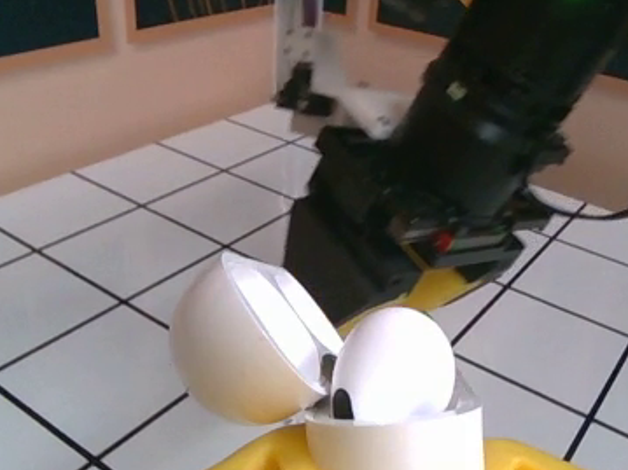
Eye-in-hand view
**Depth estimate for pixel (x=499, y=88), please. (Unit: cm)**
Close to 24.8 cm.

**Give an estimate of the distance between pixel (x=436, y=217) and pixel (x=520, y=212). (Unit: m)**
Close to 0.057 m.

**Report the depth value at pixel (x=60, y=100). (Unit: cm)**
Close to 64.7 cm.

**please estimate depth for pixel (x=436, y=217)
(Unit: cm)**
Around 25.9 cm.

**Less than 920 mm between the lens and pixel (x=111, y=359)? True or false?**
True.

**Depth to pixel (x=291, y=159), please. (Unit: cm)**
Close to 71.4 cm.

